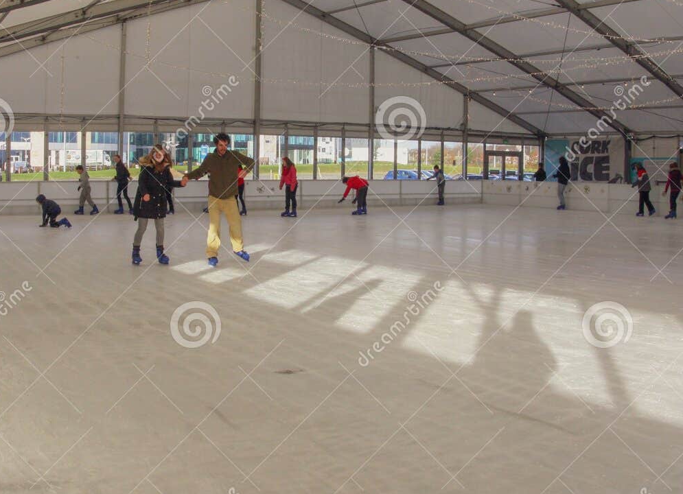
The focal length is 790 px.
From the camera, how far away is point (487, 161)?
31293 mm

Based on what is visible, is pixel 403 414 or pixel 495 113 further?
pixel 495 113

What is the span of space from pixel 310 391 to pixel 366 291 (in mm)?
3834

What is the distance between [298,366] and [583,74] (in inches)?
855

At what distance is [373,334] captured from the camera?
22.0ft

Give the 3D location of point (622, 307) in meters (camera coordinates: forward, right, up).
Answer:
(8.12, 2.82, -0.61)

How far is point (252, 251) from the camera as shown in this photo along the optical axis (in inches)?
484

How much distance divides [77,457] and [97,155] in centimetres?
1926

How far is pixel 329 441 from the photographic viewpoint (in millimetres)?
4158

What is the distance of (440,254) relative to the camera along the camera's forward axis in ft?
40.9

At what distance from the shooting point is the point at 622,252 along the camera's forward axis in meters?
13.3

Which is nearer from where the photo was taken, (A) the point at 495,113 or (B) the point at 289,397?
(B) the point at 289,397

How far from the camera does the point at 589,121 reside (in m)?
29.3

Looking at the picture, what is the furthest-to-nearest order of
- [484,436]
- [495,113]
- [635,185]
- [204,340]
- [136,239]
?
[495,113]
[635,185]
[136,239]
[204,340]
[484,436]

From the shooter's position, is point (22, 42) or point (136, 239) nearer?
point (136, 239)

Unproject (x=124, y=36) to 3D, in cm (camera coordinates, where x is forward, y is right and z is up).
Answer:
(2178, -609, 590)

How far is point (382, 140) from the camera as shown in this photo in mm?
27910

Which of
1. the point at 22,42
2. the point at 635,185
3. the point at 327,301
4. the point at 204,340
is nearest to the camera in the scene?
the point at 204,340

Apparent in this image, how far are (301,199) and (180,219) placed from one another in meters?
6.86

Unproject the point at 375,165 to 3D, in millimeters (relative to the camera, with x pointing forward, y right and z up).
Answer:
(27937, 1194, 2874)

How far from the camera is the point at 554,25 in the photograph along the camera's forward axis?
2164 cm

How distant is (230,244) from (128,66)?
1101cm

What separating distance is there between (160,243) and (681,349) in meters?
6.72
